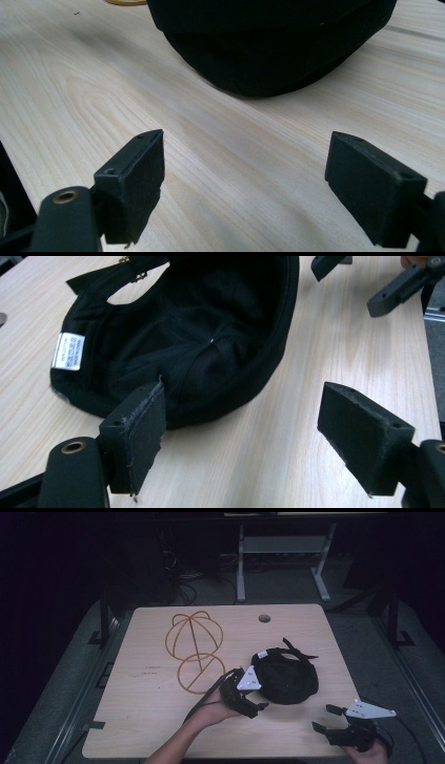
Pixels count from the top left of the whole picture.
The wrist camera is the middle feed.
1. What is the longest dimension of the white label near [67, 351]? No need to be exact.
33 mm.
